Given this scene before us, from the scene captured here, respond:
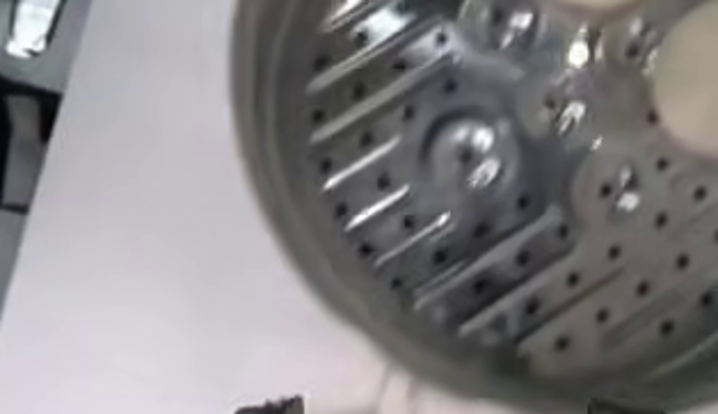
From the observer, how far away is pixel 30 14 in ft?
3.703

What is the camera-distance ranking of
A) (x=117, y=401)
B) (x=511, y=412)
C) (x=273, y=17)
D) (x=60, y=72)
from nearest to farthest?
(x=511, y=412)
(x=273, y=17)
(x=117, y=401)
(x=60, y=72)

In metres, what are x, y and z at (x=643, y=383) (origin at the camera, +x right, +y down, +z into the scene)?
(0.130, 0.080, 0.330)

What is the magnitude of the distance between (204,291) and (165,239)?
0.045 meters

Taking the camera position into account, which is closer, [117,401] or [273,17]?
[273,17]

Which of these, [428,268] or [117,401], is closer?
[428,268]

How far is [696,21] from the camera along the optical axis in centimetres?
35.1

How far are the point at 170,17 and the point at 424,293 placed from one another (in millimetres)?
306

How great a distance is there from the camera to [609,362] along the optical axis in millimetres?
358

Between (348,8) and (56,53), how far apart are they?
0.819 meters

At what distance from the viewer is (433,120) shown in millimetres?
378

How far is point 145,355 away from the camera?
51.2 centimetres

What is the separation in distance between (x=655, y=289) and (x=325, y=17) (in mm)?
214

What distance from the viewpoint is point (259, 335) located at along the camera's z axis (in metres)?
0.511

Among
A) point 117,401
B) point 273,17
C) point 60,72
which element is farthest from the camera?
point 60,72

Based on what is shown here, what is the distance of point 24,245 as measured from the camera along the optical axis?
52.7cm

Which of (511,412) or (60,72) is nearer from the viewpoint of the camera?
(511,412)

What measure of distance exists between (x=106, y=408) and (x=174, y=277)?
0.097 meters

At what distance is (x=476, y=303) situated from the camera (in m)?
0.365

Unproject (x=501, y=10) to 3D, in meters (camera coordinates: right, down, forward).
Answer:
(0.074, -0.101, 0.384)

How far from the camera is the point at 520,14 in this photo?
1.259 ft

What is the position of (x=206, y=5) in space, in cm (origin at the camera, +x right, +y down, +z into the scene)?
(-10.8, -14.4, 55.2)

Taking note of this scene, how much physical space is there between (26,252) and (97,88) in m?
0.124
